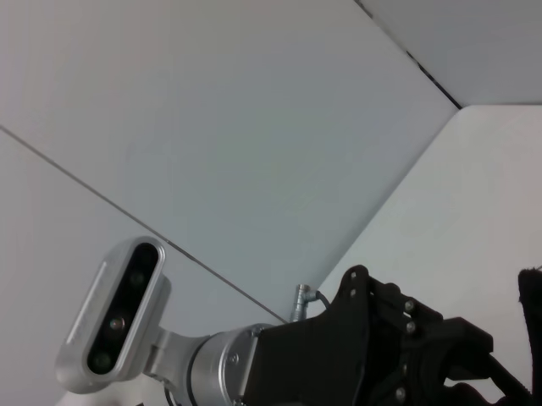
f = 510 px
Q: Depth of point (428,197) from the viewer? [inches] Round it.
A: Roughly 26 in from the viewpoint.
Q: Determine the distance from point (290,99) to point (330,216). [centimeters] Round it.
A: I'd say 18 cm.
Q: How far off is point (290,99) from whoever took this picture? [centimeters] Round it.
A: Approximately 68 cm.
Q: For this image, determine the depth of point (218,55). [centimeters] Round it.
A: Estimated at 64 cm.
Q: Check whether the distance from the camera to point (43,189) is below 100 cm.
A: yep
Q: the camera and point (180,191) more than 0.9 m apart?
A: nope
